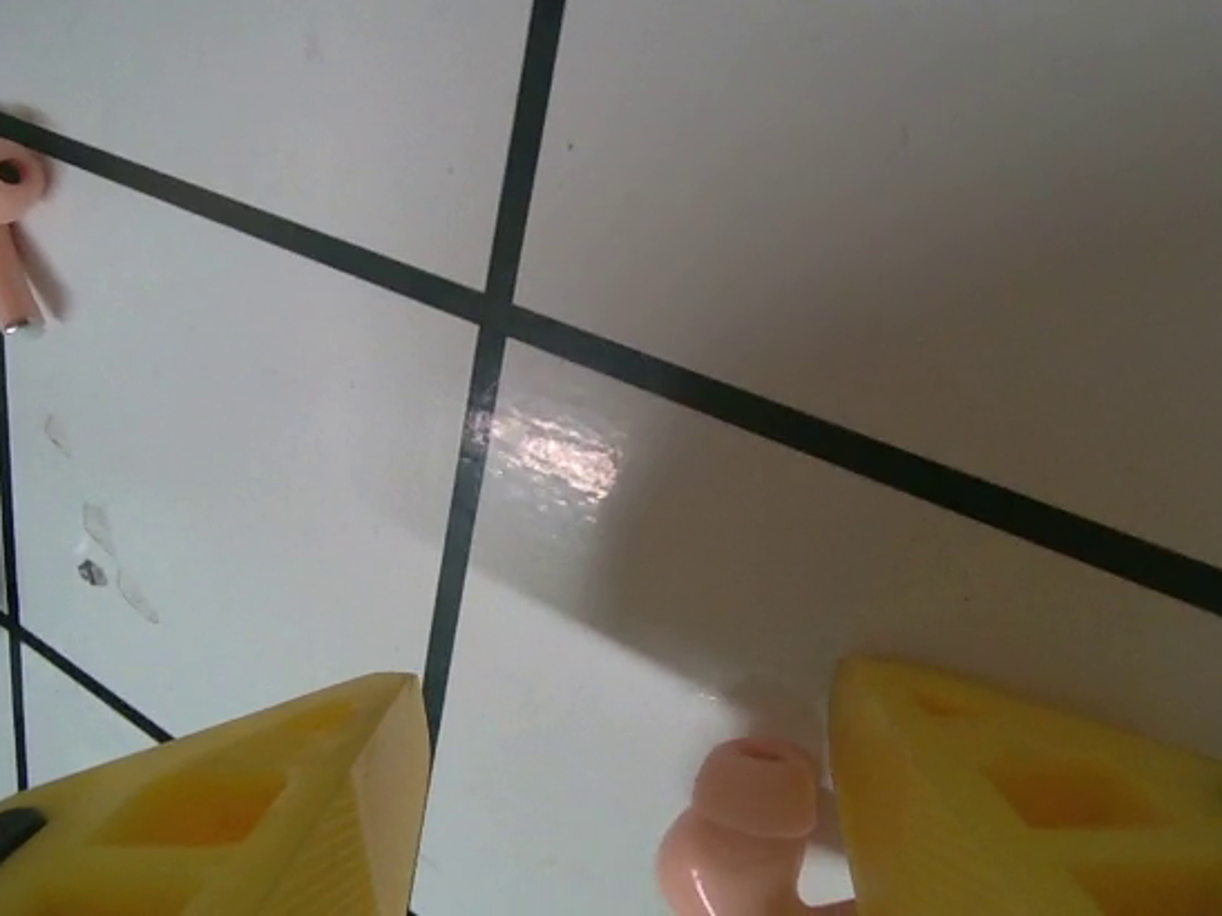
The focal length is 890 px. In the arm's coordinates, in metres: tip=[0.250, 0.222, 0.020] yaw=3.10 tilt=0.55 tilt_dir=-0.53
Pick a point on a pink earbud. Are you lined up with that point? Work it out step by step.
Pink earbud: at (731, 854)
Where the gripper would land: (666, 669)
Gap right in the picture ≈ 0.012 m
Gap up in the picture ≈ -0.014 m
Picture right, in the arm's axes = (cos(yaw), sin(yaw)) = (cos(3.10), sin(3.10)) = (-0.999, 0.042)
Picture up, in the arm's axes = (-sin(yaw), cos(yaw)) = (-0.042, -0.999)
Move = gap right × picture right + gap up × picture up = 0.012 × (-0.999, 0.042) + (-0.014) × (-0.042, -0.999) = (-0.011, 0.014) m
Goal = tip + move = (0.250, 0.222) + (-0.011, 0.014) = (0.239, 0.236) m
Length of the move = √((-0.011)² + 0.014²) = 0.018 m
Lined up (within 0.02 m)? 0.018 < 0.02, so yes
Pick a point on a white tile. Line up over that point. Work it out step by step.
White tile: at (930, 139)
Where the gripper would land: (666, 669)
Gap right in the picture ≈ 0.027 m
Gap up in the picture ≈ 0.058 m
Picture right, in the arm's axes = (cos(yaw), sin(yaw)) = (cos(3.10), sin(3.10)) = (-0.999, 0.042)
Picture up, in the arm's axes = (-sin(yaw), cos(yaw)) = (-0.042, -0.999)
Move = gap right × picture right + gap up × picture up = 0.027 × (-0.999, 0.042) + 0.058 × (-0.042, -0.999) = (-0.029, -0.057) m
Goal = tip + move = (0.250, 0.222) + (-0.029, -0.057) = (0.221, 0.165) m
Length of the move = √((-0.029)² + (-0.057)²) = 0.064 m
Lined up before moving (within 0.02 m)? 0.064 ≥ 0.02, so no
